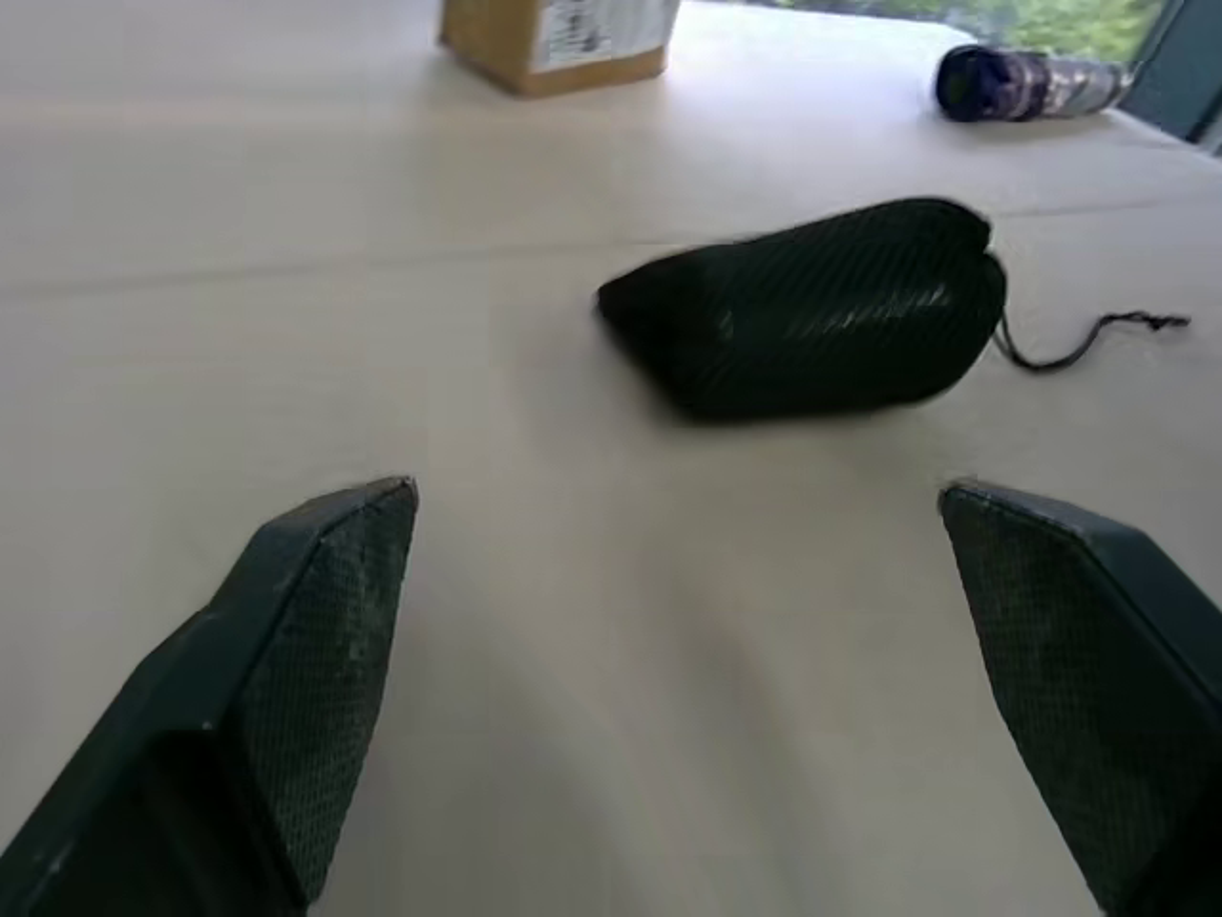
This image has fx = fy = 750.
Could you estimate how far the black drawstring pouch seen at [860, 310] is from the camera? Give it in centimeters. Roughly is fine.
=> About 21 centimeters.
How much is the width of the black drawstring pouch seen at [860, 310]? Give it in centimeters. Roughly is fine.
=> The black drawstring pouch seen at [860, 310]: about 5 centimeters.
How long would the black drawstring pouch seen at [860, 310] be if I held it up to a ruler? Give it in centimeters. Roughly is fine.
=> I make the black drawstring pouch seen at [860, 310] about 11 centimeters.
